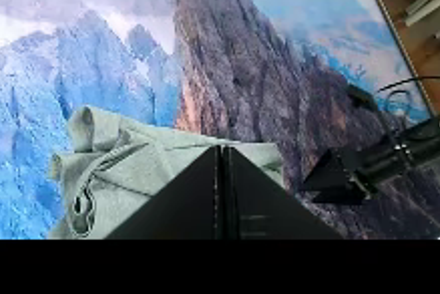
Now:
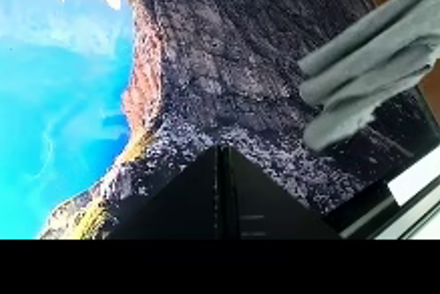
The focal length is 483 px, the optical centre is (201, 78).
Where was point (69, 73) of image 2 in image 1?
[123, 110]
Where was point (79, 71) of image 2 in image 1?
[132, 109]
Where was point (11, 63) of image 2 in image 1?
[72, 96]
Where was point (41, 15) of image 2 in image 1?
[102, 54]
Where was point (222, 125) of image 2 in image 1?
hidden
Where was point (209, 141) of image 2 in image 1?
hidden
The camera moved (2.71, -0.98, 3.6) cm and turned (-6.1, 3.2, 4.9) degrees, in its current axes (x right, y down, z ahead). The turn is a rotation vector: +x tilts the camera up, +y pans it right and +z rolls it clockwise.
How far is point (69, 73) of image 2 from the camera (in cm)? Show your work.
Same point in image 1: (123, 110)
Lens distortion: small
Corrected for the turn = (123, 110) rotated by (6.1, -3.2, -4.9) degrees = (96, 66)
Shift in x = 96 - 69 = 27 px
Pixels from centre = 96 - 201 = -105 px
Depth = (focal length × move right - pixels from centre × move ahead) / shift = (483 × 2.71 - (-105) × 3.6) / 27 = (1308.93 - (-378)) / 27 = 1686.93 / 27 = 62.5 cm
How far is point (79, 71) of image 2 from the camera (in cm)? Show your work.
Same point in image 1: (132, 109)
Lens distortion: small
Corrected for the turn = (132, 109) rotated by (6.1, -3.2, -4.9) degrees = (105, 65)
Shift in x = 105 - 79 = 26 px
Pixels from centre = 105 - 201 = -96 px
Depth = (focal length × move right - pixels from centre × move ahead) / shift = (483 × 2.71 - (-96) × 3.6) / 26 = (1308.93 - (-345.6)) / 26 = 1654.53 / 26 = 63.6 cm
